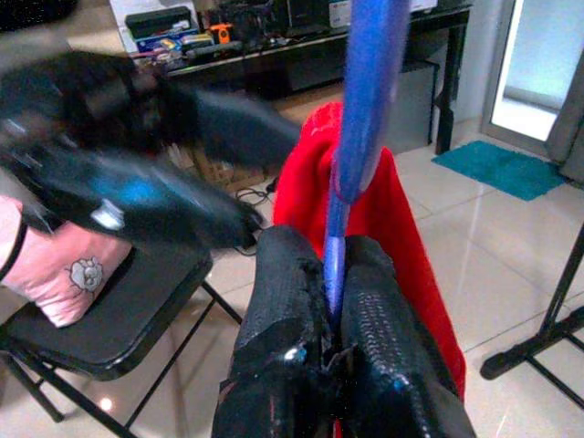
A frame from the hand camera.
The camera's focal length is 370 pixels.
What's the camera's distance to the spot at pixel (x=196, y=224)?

I'd say 91 mm.

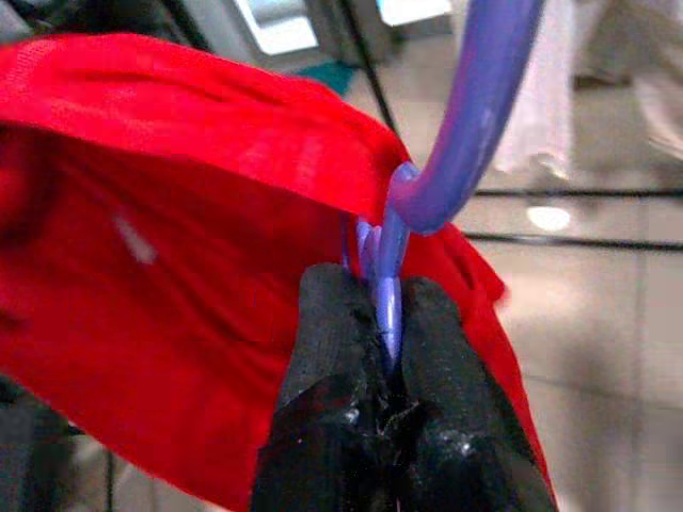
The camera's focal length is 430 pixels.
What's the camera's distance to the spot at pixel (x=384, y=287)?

I'd say 76 mm.

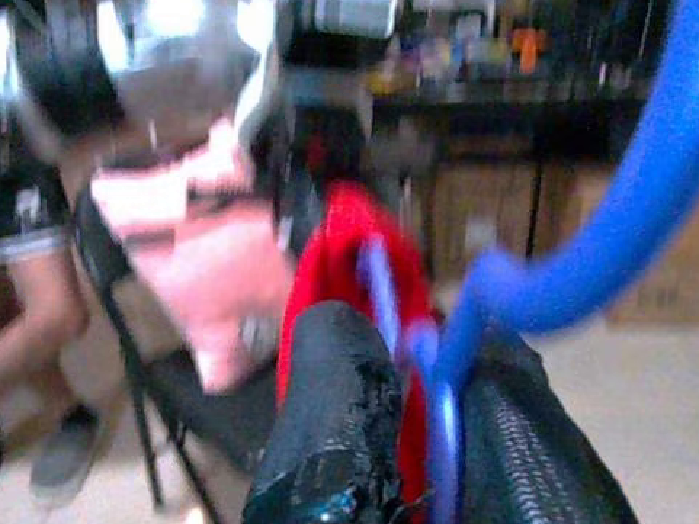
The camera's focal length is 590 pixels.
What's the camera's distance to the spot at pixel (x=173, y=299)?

I'd say 904 mm.

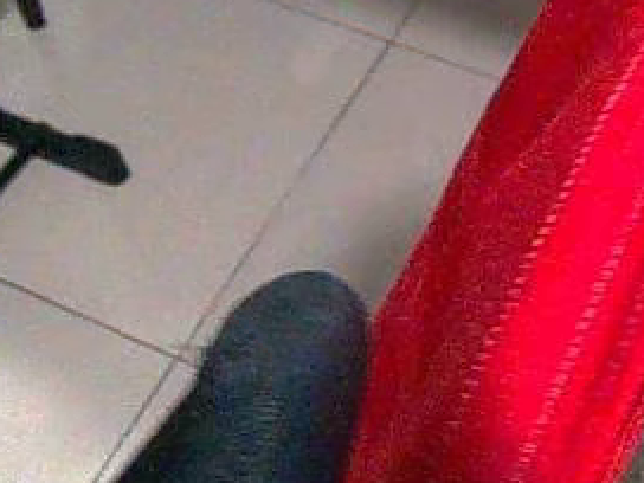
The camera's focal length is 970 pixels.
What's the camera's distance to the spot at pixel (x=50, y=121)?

I'd say 1223 mm.

